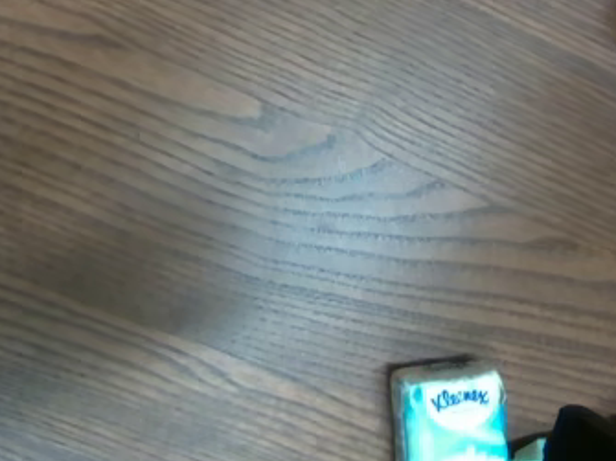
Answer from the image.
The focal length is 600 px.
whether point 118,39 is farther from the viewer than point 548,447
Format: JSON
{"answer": true}

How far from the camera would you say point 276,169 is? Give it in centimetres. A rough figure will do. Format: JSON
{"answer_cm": 30}

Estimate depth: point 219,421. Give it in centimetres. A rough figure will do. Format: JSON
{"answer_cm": 30}

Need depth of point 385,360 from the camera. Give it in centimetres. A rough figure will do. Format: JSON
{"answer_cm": 31}

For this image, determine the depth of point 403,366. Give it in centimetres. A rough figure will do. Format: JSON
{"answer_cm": 32}

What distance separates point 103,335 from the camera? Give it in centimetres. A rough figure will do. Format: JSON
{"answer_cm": 28}

